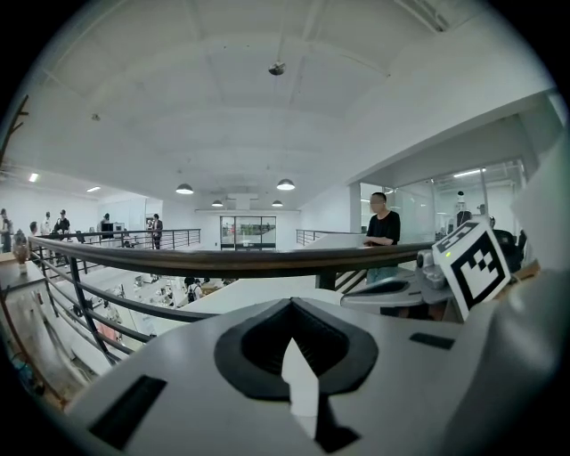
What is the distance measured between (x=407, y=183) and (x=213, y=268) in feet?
14.357

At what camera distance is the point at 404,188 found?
2.991m

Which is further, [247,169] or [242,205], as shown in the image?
[242,205]

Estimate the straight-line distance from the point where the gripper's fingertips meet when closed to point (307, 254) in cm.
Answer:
29.2

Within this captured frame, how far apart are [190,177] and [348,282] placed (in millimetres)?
5797

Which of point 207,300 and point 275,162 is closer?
point 207,300

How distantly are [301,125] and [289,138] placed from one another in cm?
50.6

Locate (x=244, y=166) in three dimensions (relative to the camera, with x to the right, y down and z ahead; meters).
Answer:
(-1.440, -2.181, 4.168)

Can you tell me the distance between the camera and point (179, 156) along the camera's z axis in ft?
10.210

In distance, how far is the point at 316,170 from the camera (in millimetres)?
4309

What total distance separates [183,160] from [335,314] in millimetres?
5123

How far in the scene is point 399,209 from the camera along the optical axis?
10.588ft

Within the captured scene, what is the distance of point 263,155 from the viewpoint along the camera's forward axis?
3.718 m

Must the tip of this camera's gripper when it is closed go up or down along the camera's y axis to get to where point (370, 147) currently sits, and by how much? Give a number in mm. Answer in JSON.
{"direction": "up", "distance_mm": 1505}

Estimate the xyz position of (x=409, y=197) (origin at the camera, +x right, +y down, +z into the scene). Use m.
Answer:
(3.343, -0.919, 2.890)

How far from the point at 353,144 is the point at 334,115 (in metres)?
0.853

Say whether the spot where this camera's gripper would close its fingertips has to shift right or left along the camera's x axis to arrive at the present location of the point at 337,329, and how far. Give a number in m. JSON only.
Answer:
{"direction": "right", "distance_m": 0.017}

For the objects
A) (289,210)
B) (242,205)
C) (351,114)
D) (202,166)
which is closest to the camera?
(351,114)

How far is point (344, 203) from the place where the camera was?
10.951 ft

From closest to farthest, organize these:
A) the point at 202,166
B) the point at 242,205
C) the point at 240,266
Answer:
the point at 240,266, the point at 202,166, the point at 242,205

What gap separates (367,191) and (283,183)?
243.6 cm

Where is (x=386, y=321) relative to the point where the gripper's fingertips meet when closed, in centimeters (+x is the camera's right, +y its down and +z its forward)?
(4.3, -0.6, -5.7)

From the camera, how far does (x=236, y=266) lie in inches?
14.08

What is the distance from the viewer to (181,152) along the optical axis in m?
3.007

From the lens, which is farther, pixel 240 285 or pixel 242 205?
pixel 242 205

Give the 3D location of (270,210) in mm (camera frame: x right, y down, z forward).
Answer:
(-834, -989, 6544)

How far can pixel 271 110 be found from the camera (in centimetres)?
229.6
